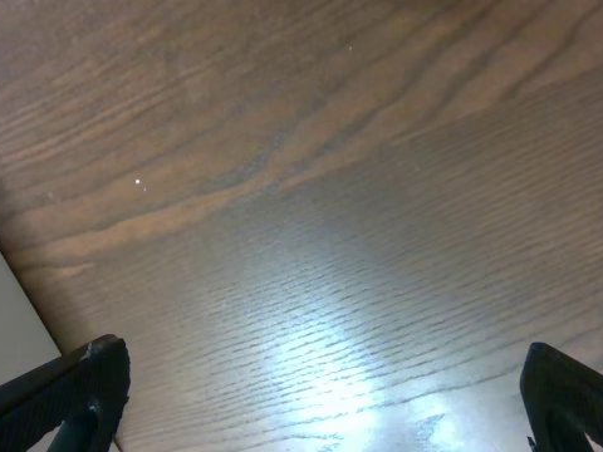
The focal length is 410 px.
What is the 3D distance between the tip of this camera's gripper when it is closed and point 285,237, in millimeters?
170

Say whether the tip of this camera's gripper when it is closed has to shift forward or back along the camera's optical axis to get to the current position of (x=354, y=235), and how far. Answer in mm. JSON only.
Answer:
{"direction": "forward", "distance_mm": 159}

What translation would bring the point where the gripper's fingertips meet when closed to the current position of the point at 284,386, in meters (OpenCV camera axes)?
(-0.016, 0.077, 0.191)

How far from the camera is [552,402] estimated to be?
79 millimetres

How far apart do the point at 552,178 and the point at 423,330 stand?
0.120 meters

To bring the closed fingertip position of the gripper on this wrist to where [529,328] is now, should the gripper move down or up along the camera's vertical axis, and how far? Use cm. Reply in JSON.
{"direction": "down", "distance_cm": 3.0}

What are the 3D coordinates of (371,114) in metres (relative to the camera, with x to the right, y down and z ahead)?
(0.041, -0.065, 0.237)

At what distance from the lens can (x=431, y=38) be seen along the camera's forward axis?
0.222 meters

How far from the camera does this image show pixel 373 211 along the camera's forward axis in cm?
24.9

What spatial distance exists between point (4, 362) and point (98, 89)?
0.606 feet

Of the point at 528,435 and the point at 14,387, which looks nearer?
the point at 14,387

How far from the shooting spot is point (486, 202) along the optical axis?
237 mm

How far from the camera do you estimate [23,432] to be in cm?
6.7

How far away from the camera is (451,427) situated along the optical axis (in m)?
0.273

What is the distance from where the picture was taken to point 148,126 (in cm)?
26.0

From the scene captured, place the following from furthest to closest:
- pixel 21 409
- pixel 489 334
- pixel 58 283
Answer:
pixel 58 283 → pixel 489 334 → pixel 21 409

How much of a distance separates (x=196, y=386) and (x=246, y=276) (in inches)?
3.71

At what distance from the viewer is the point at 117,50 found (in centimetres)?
25.3

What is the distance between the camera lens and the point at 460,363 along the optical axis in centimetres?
26.2

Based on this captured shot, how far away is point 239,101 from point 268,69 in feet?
0.083

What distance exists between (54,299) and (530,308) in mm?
324

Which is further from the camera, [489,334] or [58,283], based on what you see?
[58,283]

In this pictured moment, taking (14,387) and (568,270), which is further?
(568,270)

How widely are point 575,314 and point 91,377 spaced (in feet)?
0.873

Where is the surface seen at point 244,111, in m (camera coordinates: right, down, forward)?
(-0.034, -0.070, 0.248)

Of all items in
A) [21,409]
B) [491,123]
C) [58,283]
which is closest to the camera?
[21,409]

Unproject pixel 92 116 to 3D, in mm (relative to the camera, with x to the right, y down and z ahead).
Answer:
(-133, -70, 265)
